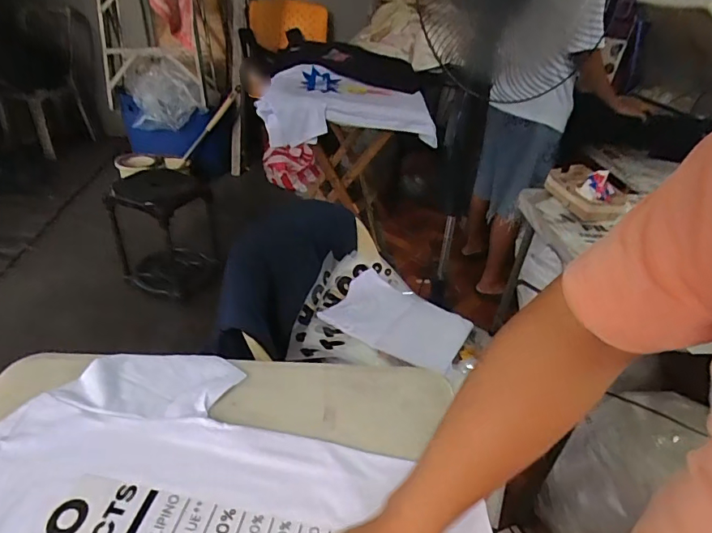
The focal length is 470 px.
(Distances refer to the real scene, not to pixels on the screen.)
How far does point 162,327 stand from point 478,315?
141.8 cm

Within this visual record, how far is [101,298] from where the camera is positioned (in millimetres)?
1981

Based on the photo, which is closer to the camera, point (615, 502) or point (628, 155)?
point (615, 502)

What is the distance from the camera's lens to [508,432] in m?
0.357

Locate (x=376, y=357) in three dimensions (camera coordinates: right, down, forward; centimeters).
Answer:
(4.0, 17.6, 90.4)

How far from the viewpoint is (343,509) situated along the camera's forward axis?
49.9 centimetres

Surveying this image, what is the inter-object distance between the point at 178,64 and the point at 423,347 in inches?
88.02

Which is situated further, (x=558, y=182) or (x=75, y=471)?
(x=558, y=182)

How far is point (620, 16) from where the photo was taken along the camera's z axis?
2366 millimetres

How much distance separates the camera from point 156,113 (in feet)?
8.423

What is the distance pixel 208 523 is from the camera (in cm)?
47.9

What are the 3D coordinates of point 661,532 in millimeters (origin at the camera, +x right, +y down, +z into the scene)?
(206, 180, 316)

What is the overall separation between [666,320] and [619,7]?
8.629 ft

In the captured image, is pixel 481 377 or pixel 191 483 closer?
pixel 481 377

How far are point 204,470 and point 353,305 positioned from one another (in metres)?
0.548

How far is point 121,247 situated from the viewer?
192.9 cm

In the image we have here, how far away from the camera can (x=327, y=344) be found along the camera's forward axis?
897mm

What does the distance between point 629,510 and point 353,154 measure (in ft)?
7.331

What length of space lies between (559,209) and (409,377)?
31.25 inches

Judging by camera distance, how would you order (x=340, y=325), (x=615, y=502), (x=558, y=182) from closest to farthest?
(x=340, y=325)
(x=615, y=502)
(x=558, y=182)

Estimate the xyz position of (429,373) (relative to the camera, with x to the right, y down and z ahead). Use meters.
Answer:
(0.106, 0.155, 0.676)

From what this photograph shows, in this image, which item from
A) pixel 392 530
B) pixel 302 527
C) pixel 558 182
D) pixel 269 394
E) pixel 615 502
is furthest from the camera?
pixel 558 182

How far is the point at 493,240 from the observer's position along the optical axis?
201.6 cm
